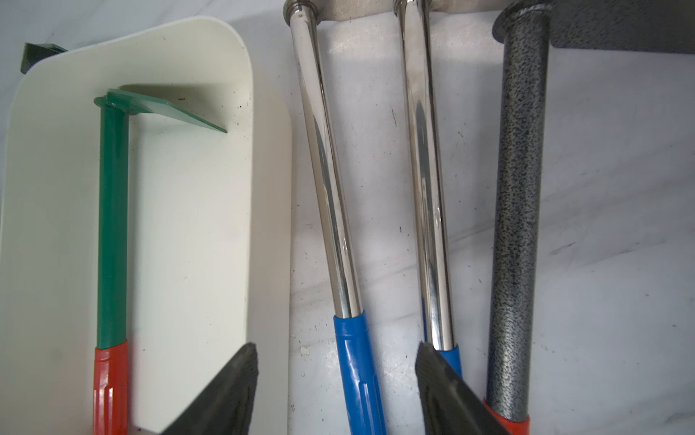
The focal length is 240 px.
The arm's lateral step to align the jaws with the speckled grey hoe near x=522, y=23 is 0.108 m right.
Aligning the TCP with the blue grip near x=360, y=382 requires a shift to the right.
On the wrist cam picture, the speckled grey hoe near x=522, y=23 is away from where the fingers aim, vertically, by 0.120 m up.
According to the wrist camera, the blue grip near x=360, y=382 sits relative to the claw's center line at 0.092 m down.
